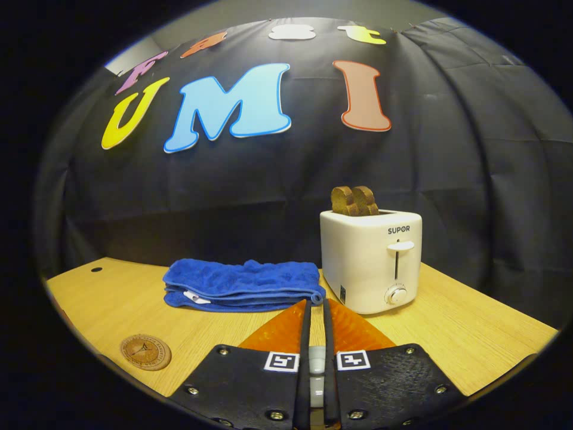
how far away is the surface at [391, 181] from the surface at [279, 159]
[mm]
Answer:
293 mm
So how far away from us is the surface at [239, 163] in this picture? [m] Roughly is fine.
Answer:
0.43 m
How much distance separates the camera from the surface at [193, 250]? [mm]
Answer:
463 mm
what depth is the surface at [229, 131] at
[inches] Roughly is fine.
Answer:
17 in
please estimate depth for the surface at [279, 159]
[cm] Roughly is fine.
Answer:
43 cm
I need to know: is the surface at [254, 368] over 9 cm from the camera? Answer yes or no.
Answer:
No
